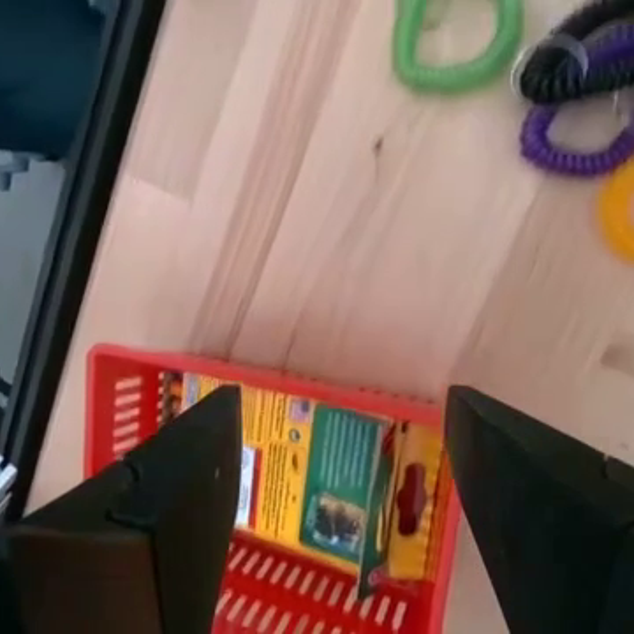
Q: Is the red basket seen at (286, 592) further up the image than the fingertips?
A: no
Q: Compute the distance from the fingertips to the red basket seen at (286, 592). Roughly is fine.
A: 17 cm
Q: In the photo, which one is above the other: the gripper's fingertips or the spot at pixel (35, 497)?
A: the gripper's fingertips
